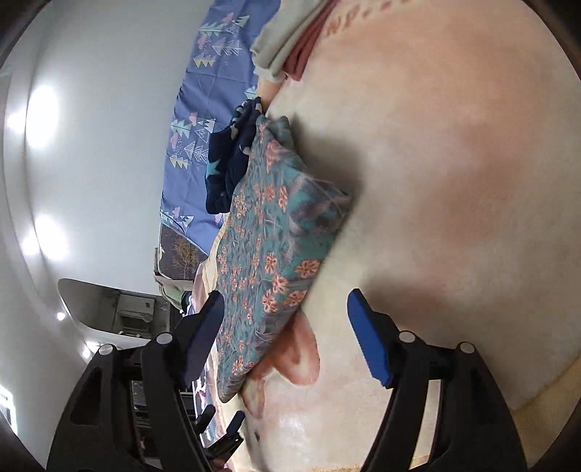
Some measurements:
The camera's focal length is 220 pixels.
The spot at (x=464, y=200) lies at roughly 63 mm from the camera.
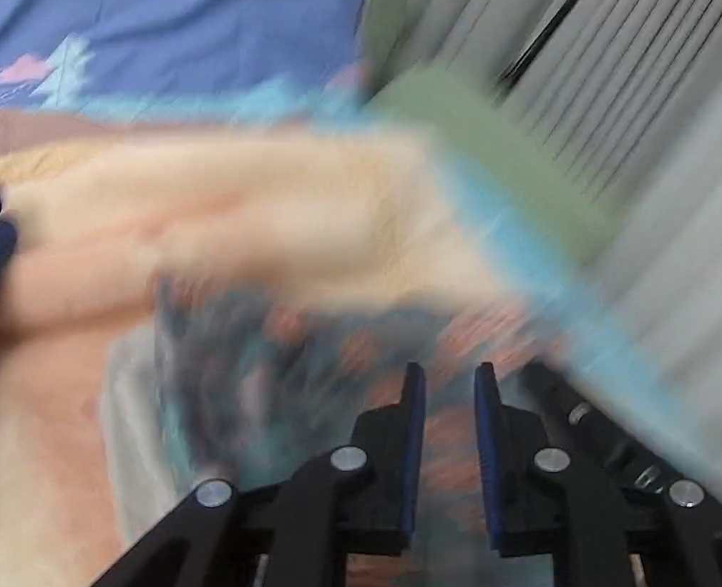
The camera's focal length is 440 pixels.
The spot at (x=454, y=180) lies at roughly 617 mm from the camera.
